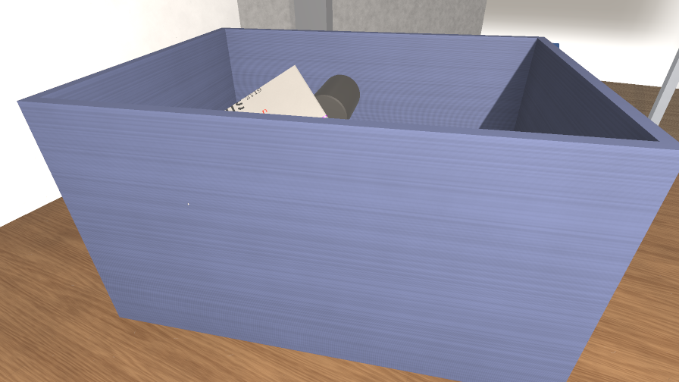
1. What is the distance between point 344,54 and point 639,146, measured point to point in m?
0.359
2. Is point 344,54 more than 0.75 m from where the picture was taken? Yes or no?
no
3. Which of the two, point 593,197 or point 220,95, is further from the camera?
point 220,95
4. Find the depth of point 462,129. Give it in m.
0.210
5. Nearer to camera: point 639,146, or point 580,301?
point 639,146
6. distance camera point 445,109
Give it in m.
0.491
